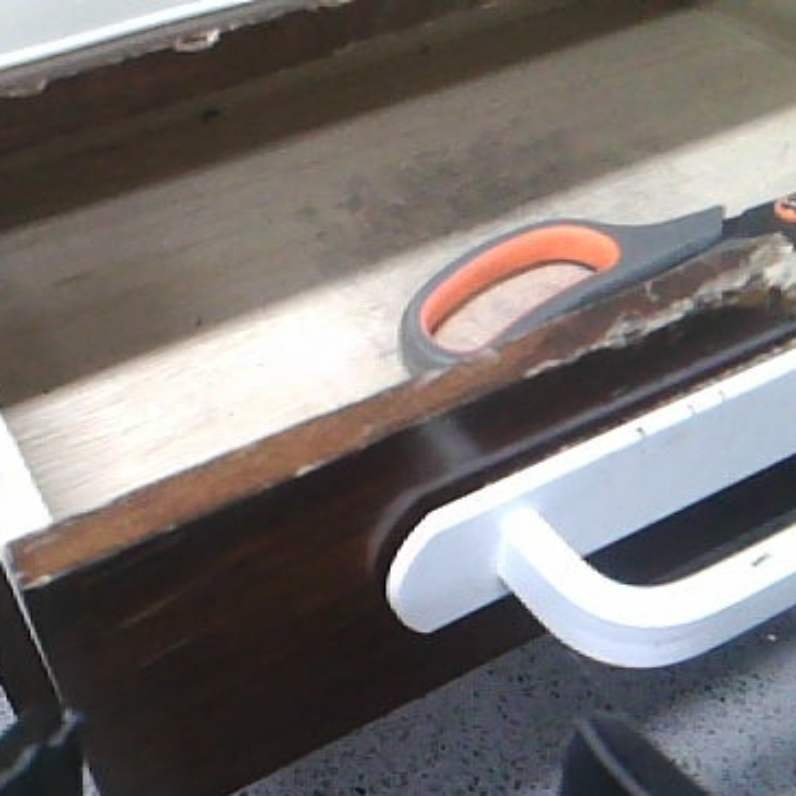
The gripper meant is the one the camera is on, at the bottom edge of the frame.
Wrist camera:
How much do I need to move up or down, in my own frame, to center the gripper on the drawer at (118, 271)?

up: 1.9 centimeters

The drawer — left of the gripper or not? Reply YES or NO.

YES

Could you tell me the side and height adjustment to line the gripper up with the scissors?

right: 8.6 centimeters, then up: 2.6 centimeters

